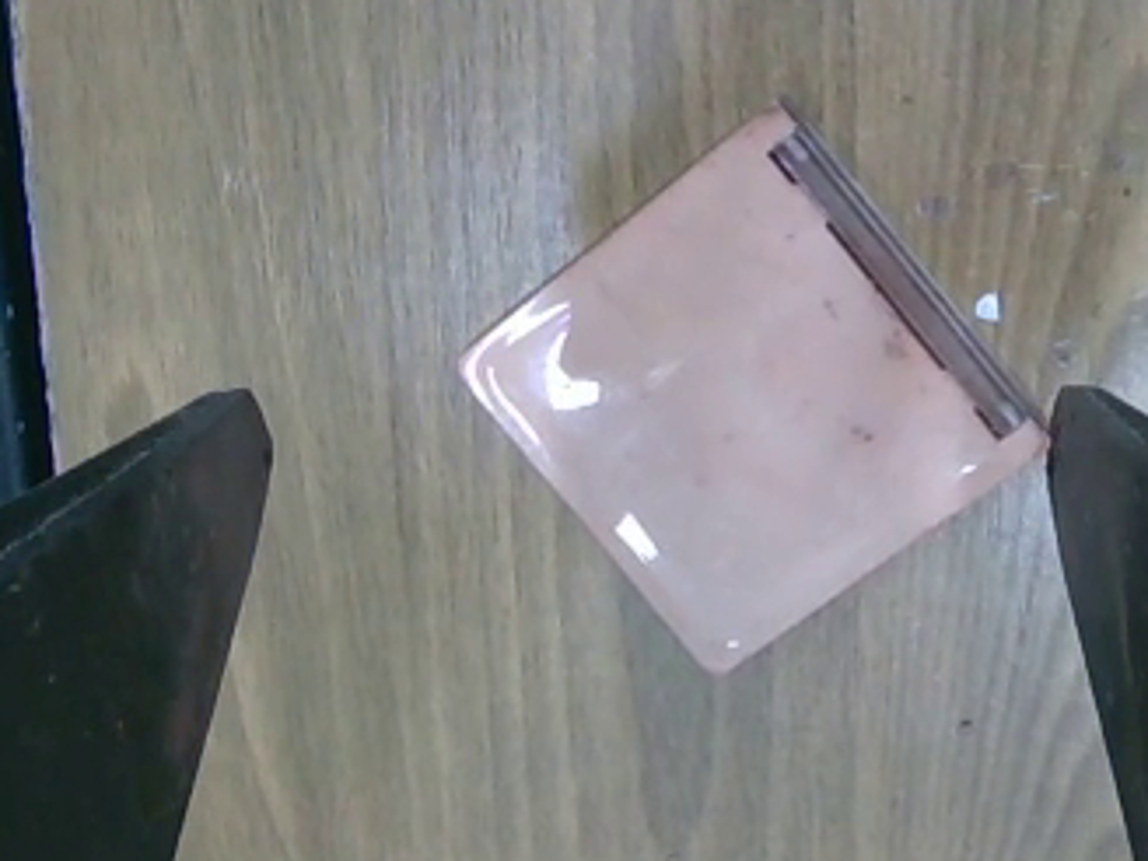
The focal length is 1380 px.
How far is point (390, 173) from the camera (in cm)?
22.5
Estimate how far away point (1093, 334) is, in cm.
21.2
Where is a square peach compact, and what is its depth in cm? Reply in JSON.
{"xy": [747, 390], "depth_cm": 21.0}
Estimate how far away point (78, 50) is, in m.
0.230
